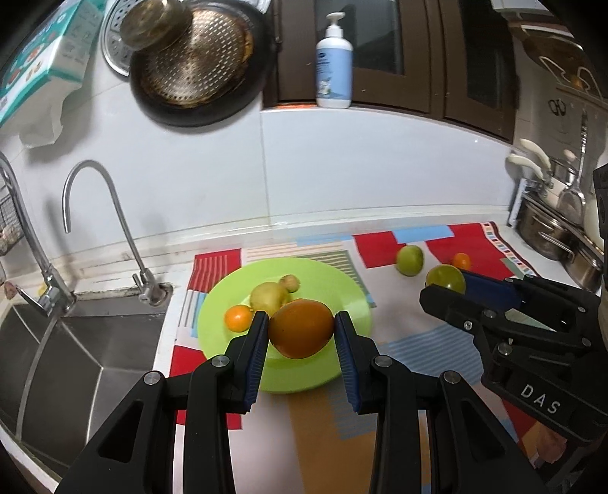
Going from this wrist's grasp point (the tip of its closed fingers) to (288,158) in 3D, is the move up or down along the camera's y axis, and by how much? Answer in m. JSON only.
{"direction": "up", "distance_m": 0.198}

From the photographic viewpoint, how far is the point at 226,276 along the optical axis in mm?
342

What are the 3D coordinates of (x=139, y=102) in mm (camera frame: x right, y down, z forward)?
(-244, -235, 228)

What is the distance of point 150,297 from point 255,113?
334 millimetres

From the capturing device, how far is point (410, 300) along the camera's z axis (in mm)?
315

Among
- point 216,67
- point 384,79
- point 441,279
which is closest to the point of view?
point 441,279

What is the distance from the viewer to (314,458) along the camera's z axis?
15.5 cm

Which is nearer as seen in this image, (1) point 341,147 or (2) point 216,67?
(2) point 216,67

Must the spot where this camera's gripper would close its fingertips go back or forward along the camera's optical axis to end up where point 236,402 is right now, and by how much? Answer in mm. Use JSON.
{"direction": "back", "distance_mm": 66}

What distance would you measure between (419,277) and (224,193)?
35.8 centimetres

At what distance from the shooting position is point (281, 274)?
0.355 metres

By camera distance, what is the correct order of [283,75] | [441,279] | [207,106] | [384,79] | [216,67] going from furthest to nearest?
[384,79], [283,75], [207,106], [216,67], [441,279]

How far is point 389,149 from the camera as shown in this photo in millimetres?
374

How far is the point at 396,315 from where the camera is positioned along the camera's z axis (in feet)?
0.964

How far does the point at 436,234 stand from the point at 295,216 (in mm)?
304

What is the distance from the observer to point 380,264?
0.386 metres

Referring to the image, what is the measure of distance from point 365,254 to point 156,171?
0.393 m

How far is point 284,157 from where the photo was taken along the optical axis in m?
0.356

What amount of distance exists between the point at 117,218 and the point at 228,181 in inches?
9.52

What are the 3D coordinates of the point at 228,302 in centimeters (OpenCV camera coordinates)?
(-10.1, 6.2, 30.9)

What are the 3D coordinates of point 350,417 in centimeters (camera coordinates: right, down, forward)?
(4.8, 15.7, 18.8)

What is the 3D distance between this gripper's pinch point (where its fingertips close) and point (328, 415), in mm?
139

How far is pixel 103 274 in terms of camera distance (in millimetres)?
376

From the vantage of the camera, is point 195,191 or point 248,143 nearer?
point 248,143

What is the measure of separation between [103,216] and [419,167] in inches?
25.26

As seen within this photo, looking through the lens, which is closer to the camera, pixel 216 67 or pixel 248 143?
pixel 216 67

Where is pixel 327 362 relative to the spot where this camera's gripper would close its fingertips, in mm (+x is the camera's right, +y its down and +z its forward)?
(28, 77, 102)
